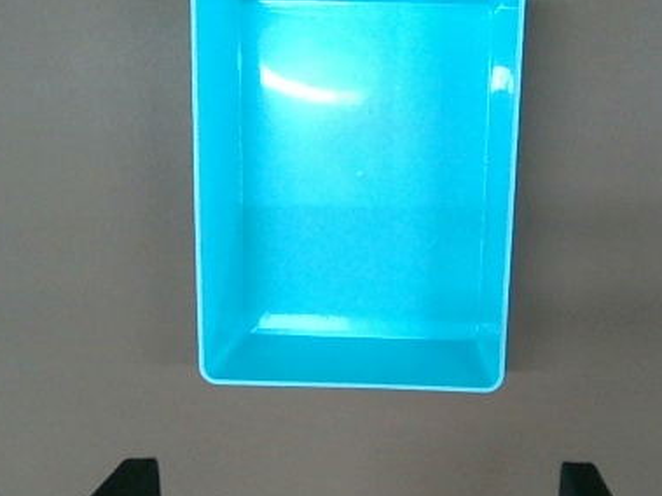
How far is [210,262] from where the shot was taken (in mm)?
555

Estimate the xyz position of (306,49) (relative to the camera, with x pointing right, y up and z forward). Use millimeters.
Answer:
(-20, 173, 596)

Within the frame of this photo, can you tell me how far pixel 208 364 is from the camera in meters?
0.55

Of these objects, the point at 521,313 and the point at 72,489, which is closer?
the point at 521,313

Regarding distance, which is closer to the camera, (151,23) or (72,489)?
(151,23)

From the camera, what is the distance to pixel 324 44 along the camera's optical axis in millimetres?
593

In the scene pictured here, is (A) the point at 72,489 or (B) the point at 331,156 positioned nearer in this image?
(B) the point at 331,156

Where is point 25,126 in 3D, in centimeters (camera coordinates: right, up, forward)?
(-27.2, 10.9, 63.5)

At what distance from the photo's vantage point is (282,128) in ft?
2.00

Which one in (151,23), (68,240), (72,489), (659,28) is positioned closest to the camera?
(659,28)

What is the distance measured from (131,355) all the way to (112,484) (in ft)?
1.78

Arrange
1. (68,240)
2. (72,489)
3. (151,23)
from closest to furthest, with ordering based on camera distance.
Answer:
(151,23) < (68,240) < (72,489)

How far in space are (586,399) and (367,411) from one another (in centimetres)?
20.8

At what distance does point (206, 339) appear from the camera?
55.1 centimetres

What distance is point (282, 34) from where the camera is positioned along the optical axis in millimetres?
596

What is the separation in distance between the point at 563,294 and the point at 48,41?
1.684 feet

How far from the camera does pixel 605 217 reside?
0.59m

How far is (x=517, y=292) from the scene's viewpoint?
0.61m

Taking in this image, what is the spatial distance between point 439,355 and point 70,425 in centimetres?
36.6

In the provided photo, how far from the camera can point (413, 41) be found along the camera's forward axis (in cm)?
58.4

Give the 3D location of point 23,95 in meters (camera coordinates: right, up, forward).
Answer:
(-0.272, 0.136, 0.631)

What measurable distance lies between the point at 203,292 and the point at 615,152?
0.37 metres

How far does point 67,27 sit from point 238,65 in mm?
154
